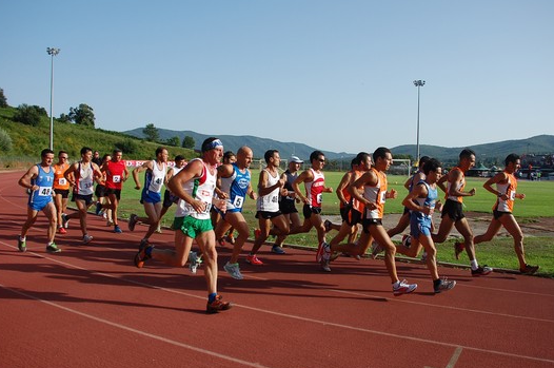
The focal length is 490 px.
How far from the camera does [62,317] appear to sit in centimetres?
573

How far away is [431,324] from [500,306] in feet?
4.90

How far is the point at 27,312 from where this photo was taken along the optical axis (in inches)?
232

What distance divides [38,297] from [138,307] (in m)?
1.47

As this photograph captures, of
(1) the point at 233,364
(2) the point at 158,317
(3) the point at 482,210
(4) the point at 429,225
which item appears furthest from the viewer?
(3) the point at 482,210

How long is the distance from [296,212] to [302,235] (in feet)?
9.48

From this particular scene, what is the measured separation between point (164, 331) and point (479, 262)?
21.9ft

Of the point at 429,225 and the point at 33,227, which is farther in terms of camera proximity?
the point at 33,227

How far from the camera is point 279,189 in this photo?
934cm

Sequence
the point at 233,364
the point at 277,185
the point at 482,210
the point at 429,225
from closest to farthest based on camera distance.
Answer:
1. the point at 233,364
2. the point at 429,225
3. the point at 277,185
4. the point at 482,210

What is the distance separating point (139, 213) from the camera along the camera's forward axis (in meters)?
17.1

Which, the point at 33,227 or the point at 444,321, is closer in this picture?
the point at 444,321

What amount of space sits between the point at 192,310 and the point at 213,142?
2135 millimetres

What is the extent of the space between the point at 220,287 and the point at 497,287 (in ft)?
14.3

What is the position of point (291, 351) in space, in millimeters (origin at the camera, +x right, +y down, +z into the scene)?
(141, 1652, 4806)

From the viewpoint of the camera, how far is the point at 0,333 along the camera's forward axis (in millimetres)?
5148

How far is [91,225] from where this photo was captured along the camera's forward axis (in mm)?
13939

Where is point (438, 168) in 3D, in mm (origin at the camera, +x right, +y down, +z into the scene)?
(2505, -244, 7525)

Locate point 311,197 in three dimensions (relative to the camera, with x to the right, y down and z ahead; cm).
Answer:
(67, 27, 960)

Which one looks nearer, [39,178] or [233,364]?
[233,364]

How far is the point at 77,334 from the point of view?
17.0 feet

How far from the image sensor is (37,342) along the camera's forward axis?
4940 mm

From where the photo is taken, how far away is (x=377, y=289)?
748cm
